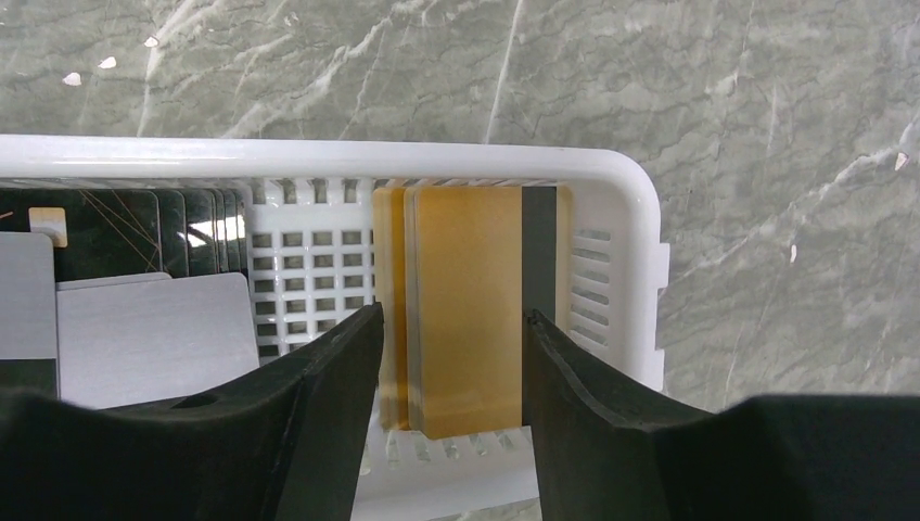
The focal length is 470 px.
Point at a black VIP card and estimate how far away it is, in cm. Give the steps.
Pixel: (100, 223)
Endpoints: (81, 190), (81, 279)
Size in the image = 279 - 190 = 89 px
Real size ≈ 2.5 cm
Depth = focal length * real size / size in the image = 470 * 2.5 / 89 = 13.2 cm
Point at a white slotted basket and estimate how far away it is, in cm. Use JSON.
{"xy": [430, 478], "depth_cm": 15.5}
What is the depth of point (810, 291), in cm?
22.0
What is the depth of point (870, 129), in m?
0.217
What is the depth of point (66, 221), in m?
0.130
